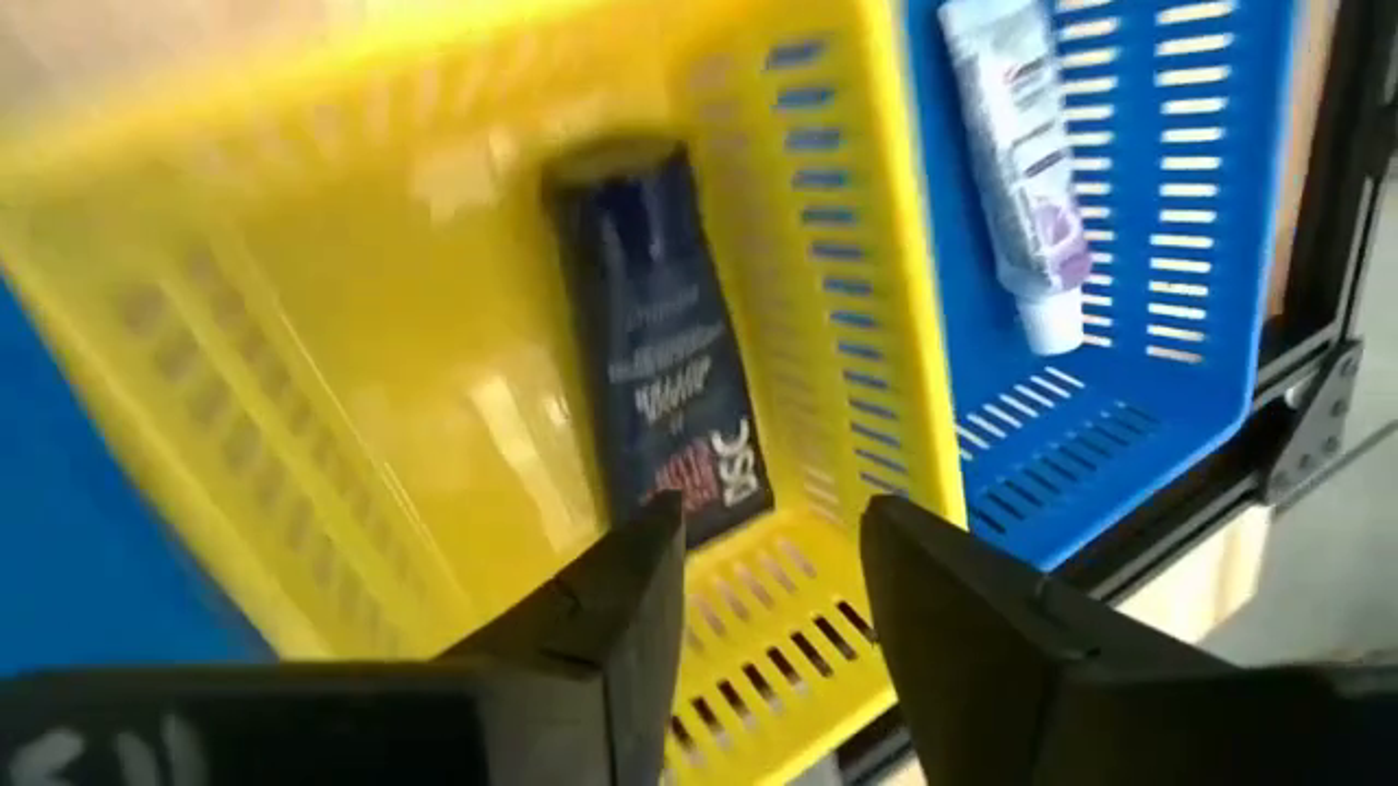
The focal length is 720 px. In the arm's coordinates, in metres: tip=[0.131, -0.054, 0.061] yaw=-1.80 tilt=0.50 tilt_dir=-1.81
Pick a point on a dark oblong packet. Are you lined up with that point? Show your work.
Dark oblong packet: at (654, 359)
Going straight down, the gripper lands at: (638, 410)
Gap right in the image ≈ 0.004 m
Gap up in the image ≈ 0.011 m
Image right, in the arm's axes = (cos(yaw), sin(yaw)) = (cos(-1.80), sin(-1.80)) = (-0.227, -0.974)
Image up, in the arm's axes = (-sin(yaw), cos(yaw)) = (0.974, -0.227)
Move = gap right * image right + gap up * image up = 0.004 * (-0.227, -0.974) + 0.011 * (0.974, -0.227) = (0.010, -0.006) m
Goal = tip + move = (0.131, -0.054) + (0.010, -0.006) = (0.141, -0.060) m
Length of the move = sqrt(0.010^2 + (-0.006)^2) = 0.012 m
Lined up (within 0.02 m)? 0.012 < 0.02, so yes
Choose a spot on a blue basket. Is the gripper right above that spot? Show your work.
Blue basket: at (1224, 260)
Going straight down, the gripper lands at: (638, 410)
Gap right in the image ≈ 0.141 m
Gap up in the image ≈ 0.027 m
Image right, in the arm's axes = (cos(yaw), sin(yaw)) = (cos(-1.80), sin(-1.80)) = (-0.227, -0.974)
Image up, in the arm's axes = (-sin(yaw), cos(yaw)) = (0.974, -0.227)
Move = gap right * image right + gap up * image up = 0.141 * (-0.227, -0.974) + 0.027 * (0.974, -0.227) = (-0.006, -0.143) m
Goal = tip + move = (0.131, -0.054) + (-0.006, -0.143) = (0.125, -0.197) m
Length of the move = sqrt((-0.006)^2 + (-0.143)^2) = 0.143 m
Lined up (within 0.02 m)? 0.143 >= 0.02, so no
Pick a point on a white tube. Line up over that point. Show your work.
White tube: at (1023, 151)
Going straight down, the gripper lands at: (638, 410)
Gap right in the image ≈ 0.104 m
Gap up in the image ≈ 0.051 m
Image right, in the arm's axes = (cos(yaw), sin(yaw)) = (cos(-1.80), sin(-1.80)) = (-0.227, -0.974)
Image up, in the arm's axes = (-sin(yaw), cos(yaw)) = (0.974, -0.227)
Move = gap right * image right + gap up * image up = 0.104 * (-0.227, -0.974) + 0.051 * (0.974, -0.227) = (0.026, -0.113) m
Goal = tip + move = (0.131, -0.054) + (0.026, -0.113) = (0.157, -0.167) m
Length of the move = sqrt(0.026^2 + (-0.113)^2) = 0.116 m
Lined up before moving (within 0.02 m)? 0.116 >= 0.02, so no
